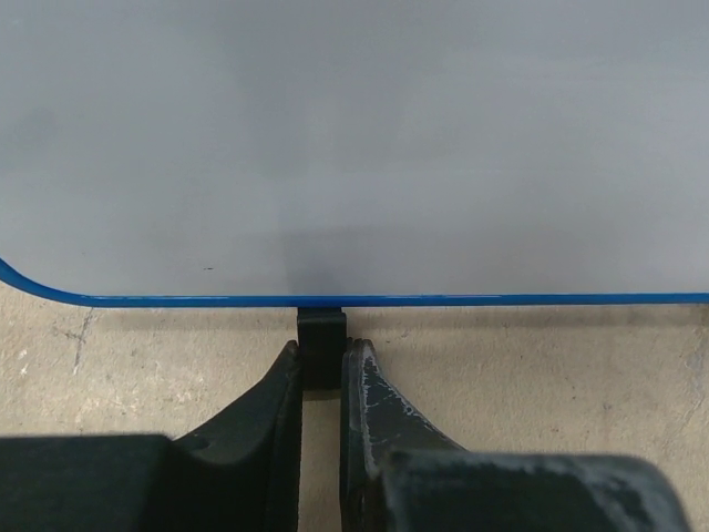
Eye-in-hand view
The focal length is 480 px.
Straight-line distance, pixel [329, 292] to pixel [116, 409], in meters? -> 0.077 m.
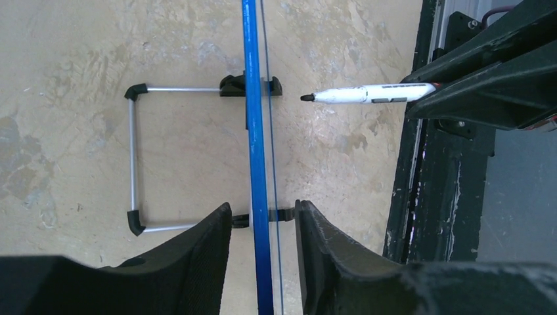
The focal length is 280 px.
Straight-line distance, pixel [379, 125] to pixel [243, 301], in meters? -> 0.280 m.
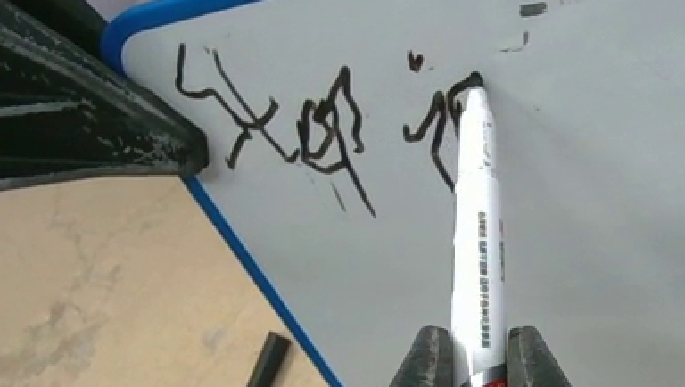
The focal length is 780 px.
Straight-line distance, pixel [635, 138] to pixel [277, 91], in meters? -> 0.094 m.
